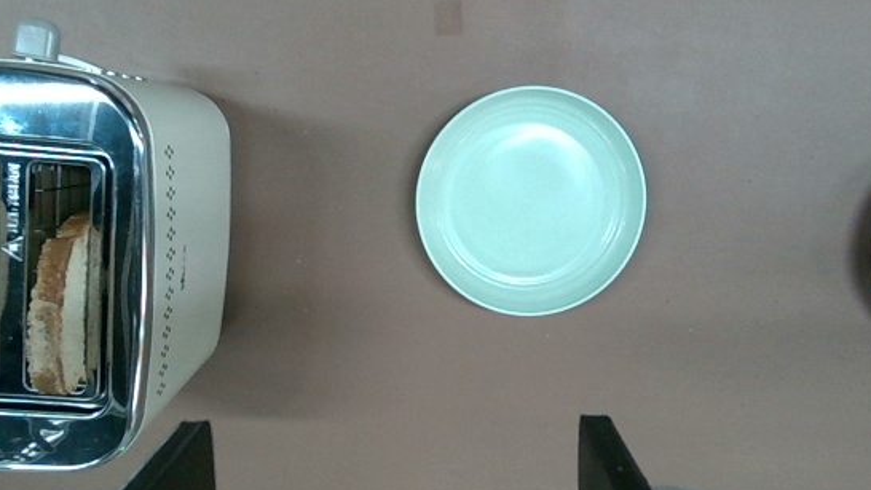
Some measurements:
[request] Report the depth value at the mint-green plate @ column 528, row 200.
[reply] Roughly 54.6 cm.
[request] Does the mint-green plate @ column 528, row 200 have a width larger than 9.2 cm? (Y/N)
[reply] Y
